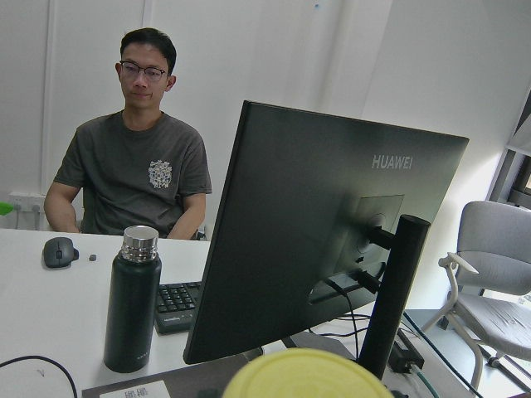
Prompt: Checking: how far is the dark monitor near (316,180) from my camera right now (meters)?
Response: 0.446 m.

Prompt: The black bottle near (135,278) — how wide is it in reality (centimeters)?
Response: It measures about 6.4 cm.

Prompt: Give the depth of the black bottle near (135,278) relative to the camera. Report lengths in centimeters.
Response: It's roughly 54.7 cm from the lens.

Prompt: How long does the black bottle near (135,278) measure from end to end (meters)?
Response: It's about 0.232 m long.

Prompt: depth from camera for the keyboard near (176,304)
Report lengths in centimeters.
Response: Depth: 75.5 cm.

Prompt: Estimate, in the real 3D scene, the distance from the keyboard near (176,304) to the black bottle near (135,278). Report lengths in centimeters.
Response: That's roughly 22.9 cm.

